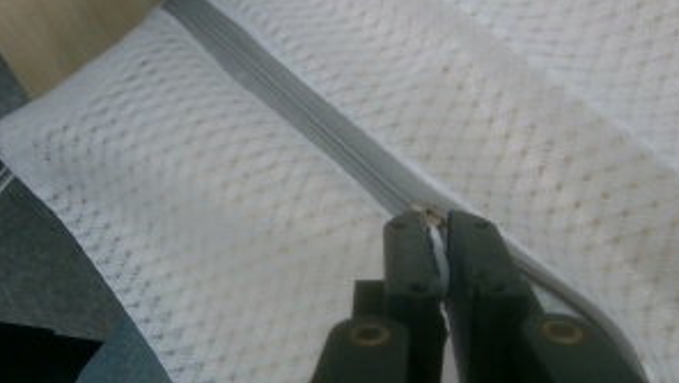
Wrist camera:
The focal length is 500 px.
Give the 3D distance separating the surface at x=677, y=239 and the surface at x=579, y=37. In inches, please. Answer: 2.7 inches
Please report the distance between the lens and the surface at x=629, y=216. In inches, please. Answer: 5.3 inches
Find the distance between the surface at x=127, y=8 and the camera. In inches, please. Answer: 9.2 inches
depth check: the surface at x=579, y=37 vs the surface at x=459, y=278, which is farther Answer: The surface at x=579, y=37
